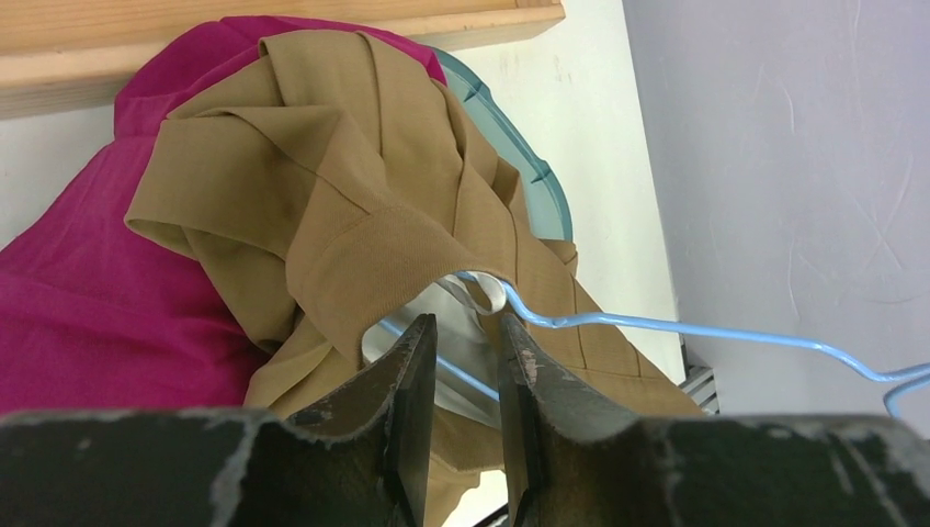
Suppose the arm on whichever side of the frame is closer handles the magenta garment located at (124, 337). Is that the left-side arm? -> yes
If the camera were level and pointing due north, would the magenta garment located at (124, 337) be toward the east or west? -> west
